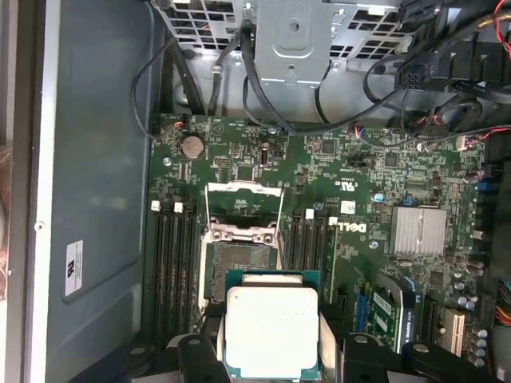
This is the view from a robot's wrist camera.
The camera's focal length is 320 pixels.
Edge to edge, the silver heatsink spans 0.05 meters.
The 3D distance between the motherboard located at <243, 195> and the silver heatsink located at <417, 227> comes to 0.16 meters.
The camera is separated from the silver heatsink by 0.28 meters.
